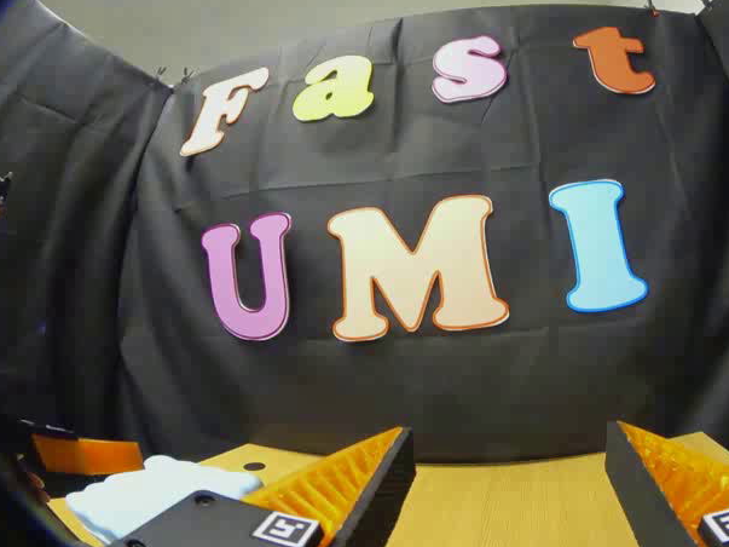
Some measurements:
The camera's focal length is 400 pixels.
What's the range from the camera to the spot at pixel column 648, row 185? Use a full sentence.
Seen from the camera, the spot at pixel column 648, row 185 lies at a depth of 24.5 in.
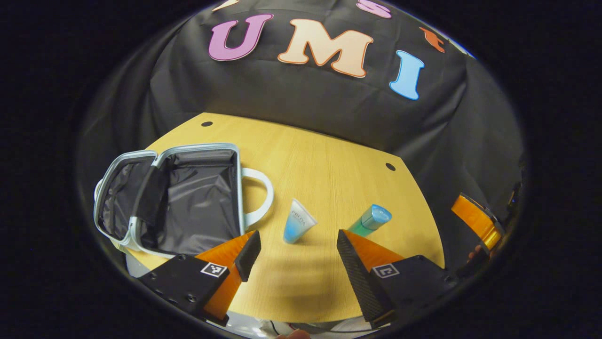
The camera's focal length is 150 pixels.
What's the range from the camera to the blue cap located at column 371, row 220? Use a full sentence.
Seen from the camera, the blue cap located at column 371, row 220 lies at a depth of 7.8 in.
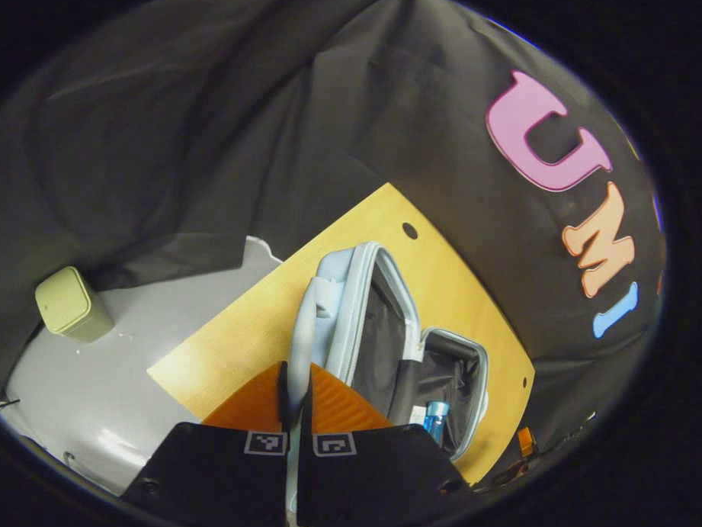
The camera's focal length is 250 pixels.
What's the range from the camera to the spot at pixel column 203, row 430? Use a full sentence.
Seen from the camera, the spot at pixel column 203, row 430 lies at a depth of 2.1 in.
